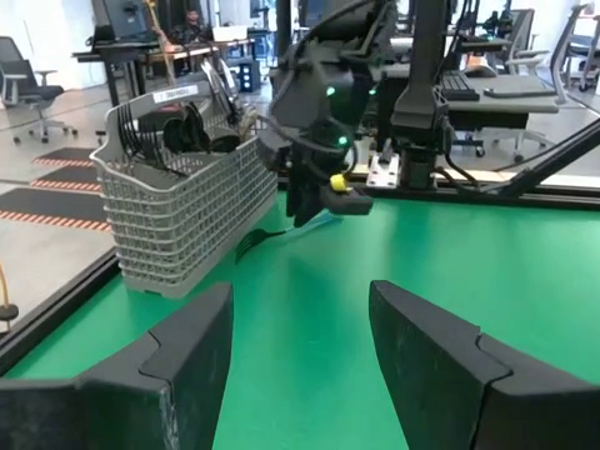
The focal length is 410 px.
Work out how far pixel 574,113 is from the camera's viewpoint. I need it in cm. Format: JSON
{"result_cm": 405.3}

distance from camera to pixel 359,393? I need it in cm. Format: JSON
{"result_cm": 33.8}

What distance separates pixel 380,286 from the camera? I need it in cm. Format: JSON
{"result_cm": 10.3}

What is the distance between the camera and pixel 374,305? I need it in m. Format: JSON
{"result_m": 0.105}

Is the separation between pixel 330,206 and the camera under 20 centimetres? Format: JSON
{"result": false}

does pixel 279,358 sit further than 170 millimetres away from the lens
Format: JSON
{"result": true}

